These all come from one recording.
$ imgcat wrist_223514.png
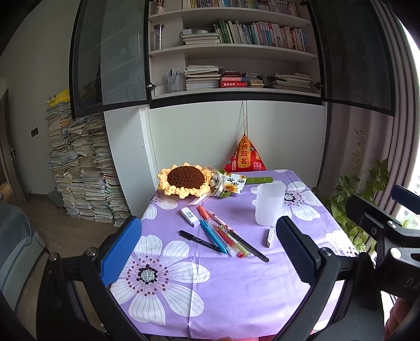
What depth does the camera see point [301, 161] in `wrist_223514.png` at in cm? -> It's roughly 88.4 cm from the lens.
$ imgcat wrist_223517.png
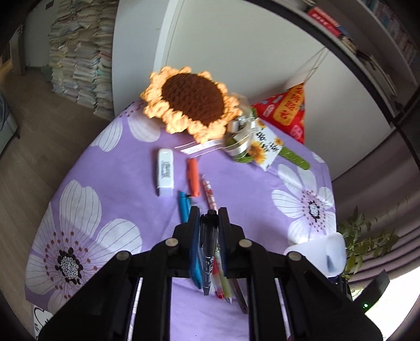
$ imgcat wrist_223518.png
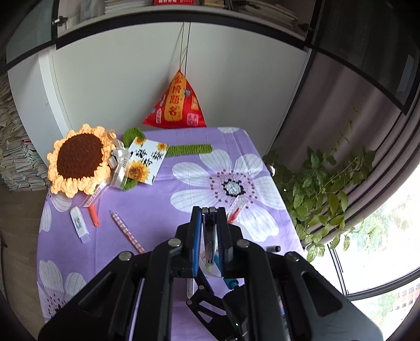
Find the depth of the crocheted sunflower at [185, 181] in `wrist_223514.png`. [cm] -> Roughly 51.8 cm.
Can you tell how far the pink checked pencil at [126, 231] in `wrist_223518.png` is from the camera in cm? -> Its depth is about 24.0 cm.
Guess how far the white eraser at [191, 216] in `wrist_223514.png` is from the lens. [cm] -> About 42.7 cm from the camera.
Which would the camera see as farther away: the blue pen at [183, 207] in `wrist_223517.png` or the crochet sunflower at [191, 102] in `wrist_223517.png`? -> The farther one is the crochet sunflower.
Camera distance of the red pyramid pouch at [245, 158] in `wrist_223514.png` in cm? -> Roughly 72.6 cm from the viewpoint.
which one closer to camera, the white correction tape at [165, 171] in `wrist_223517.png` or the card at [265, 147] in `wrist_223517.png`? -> Should be the white correction tape.
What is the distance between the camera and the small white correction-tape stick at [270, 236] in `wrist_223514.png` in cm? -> That's 33.4 cm.
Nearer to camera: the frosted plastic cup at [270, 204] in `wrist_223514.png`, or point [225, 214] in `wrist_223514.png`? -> Should be the frosted plastic cup at [270, 204] in `wrist_223514.png`.
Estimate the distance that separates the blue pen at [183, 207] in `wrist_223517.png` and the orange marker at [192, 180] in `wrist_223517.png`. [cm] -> It comes to 4.4 cm.
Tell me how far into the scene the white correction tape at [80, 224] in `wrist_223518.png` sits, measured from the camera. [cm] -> 21.5 cm.
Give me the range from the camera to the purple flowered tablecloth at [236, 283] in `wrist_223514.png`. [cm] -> It's about 25.1 cm away.
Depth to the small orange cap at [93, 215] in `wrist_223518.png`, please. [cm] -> Maybe 23.9 cm.
